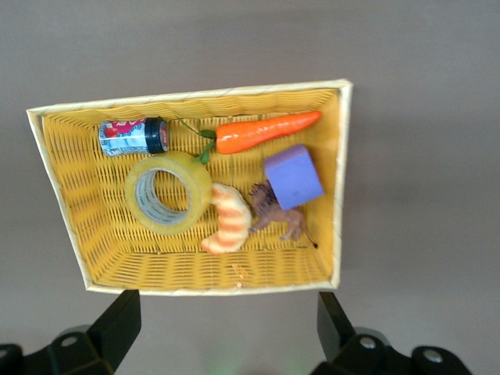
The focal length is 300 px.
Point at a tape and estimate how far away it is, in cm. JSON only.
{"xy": [160, 219], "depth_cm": 42.5}
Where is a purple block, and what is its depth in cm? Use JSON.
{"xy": [291, 171], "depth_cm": 38.9}
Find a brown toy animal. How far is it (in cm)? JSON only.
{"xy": [266, 207], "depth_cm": 43.7}
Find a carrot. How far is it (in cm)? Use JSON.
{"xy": [235, 137], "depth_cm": 38.8}
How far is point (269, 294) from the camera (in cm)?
52.8
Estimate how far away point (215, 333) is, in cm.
56.3
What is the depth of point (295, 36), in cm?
38.3
